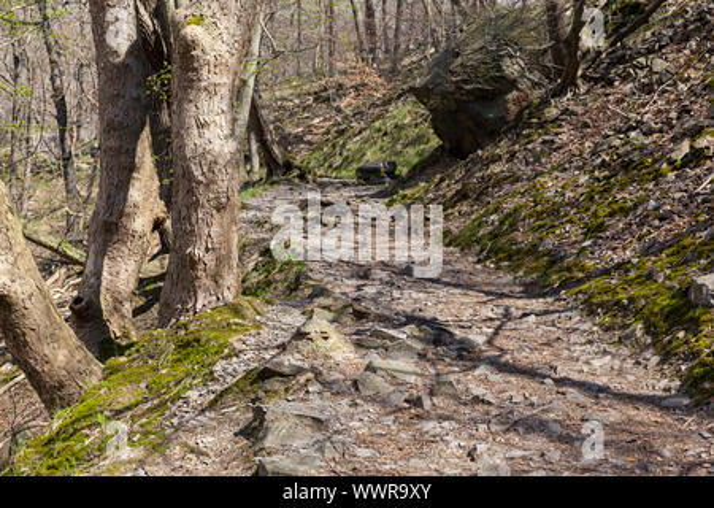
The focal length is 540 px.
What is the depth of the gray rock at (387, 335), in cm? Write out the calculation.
Edge pixels: (369, 331), (406, 338)
Real span ≈ 32.0 cm
Span in the image = √((406 − 369)² + (338 − 331)²) = 38 px
Distance = focal length × real span / span in the image = 540 × 32.0 / 38 = 454.7 cm
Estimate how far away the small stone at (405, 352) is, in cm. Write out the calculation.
Edge pixels: (388, 348), (420, 352)
Real span ≈ 26.1 cm
Span in the image = √((420 − 388)² + (352 − 348)²) = 32 px
Distance = focal length × real span / span in the image = 540 × 26.1 / 32 = 440.4 cm
